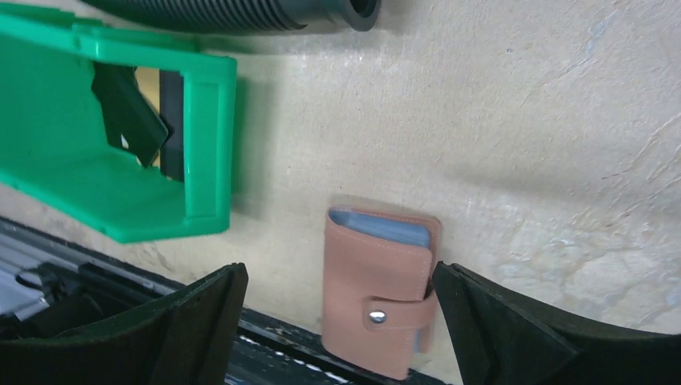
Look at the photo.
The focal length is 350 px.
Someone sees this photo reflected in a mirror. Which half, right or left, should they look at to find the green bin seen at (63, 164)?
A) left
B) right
B)
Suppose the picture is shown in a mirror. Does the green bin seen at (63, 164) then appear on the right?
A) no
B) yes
B)
